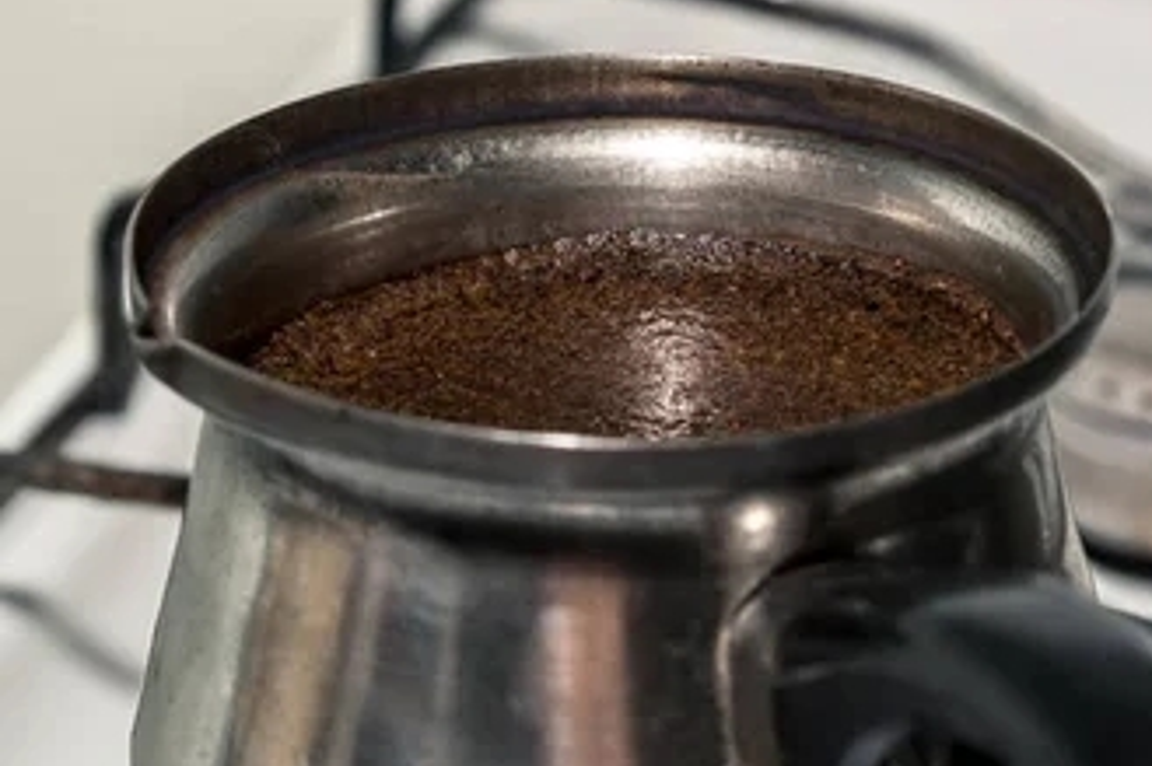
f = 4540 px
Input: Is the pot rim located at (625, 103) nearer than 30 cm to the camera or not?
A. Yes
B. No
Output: B
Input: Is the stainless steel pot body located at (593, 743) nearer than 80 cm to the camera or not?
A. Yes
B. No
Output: A
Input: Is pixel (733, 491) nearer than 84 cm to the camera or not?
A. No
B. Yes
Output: B
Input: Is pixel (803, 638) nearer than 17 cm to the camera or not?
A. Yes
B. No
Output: B
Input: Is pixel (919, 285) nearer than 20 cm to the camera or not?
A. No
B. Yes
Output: A
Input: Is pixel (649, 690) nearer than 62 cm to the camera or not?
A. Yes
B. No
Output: A
